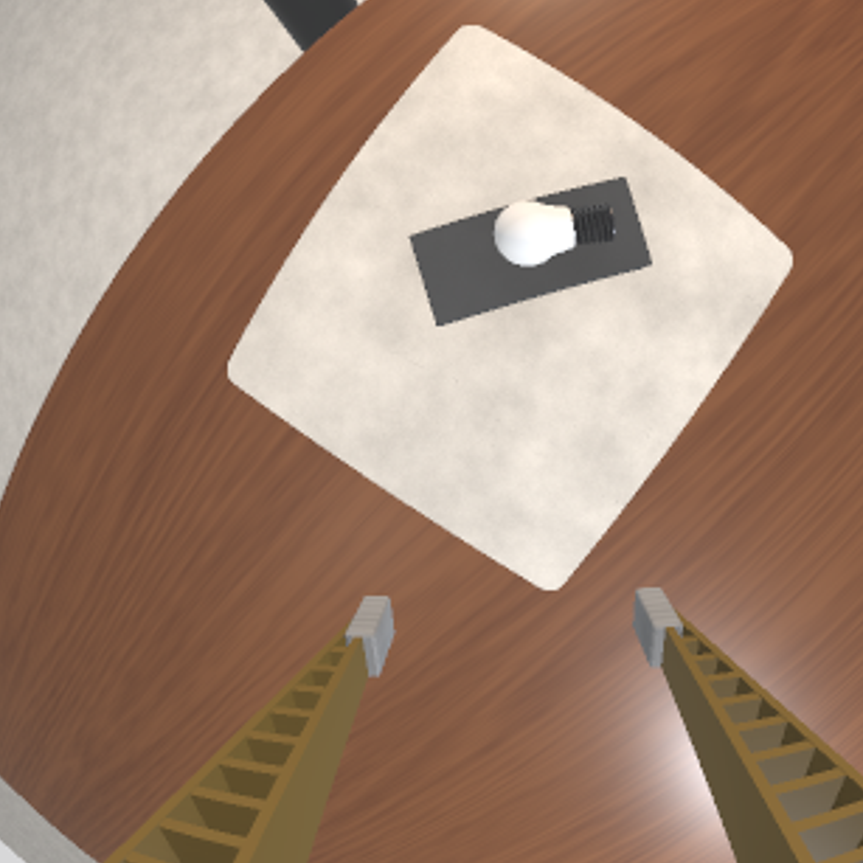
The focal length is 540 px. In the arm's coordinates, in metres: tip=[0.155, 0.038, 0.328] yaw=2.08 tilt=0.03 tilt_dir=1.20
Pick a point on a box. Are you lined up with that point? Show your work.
Box: at (490, 282)
Where the gripper would land: (500, 412)
Offset right in the picture: about -0.005 m
Offset up in the picture: about 0.093 m
Picture right, in the arm's axes = (cos(yaw), sin(yaw)) = (cos(2.08), sin(2.08)) = (-0.487, 0.873)
Picture up, in the arm's axes = (-sin(yaw), cos(yaw)) = (-0.873, -0.487)
Move = offset right * picture right + offset up * picture up = -0.005 * (-0.487, 0.873) + 0.093 * (-0.873, -0.487) = (-0.079, -0.050) m
Target = tip + move = (0.155, 0.038) + (-0.079, -0.050) = (0.076, -0.012) m
Distance to move = sqrt((-0.079)^2 + (-0.050)^2) = 0.093 m
Lined up (within 0.02 m)? 0.093 >= 0.02, so no
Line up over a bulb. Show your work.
Bulb: at (549, 229)
Where the gripper would land: (500, 412)
Offset right in the picture: about 0.031 m
Offset up in the picture: about 0.123 m
Picture right, in the arm's axes = (cos(yaw), sin(yaw)) = (cos(2.08), sin(2.08)) = (-0.487, 0.873)
Picture up, in the arm's axes = (-sin(yaw), cos(yaw)) = (-0.873, -0.487)
Move = offset right * picture right + offset up * picture up = 0.031 * (-0.487, 0.873) + 0.123 * (-0.873, -0.487) = (-0.122, -0.033) m
Target = tip + move = (0.155, 0.038) + (-0.122, -0.033) = (0.033, 0.005) m
Distance to move = sqrt((-0.122)^2 + (-0.033)^2) = 0.126 m
Lined up already (within 0.02 m)? 0.126 >= 0.02, so no
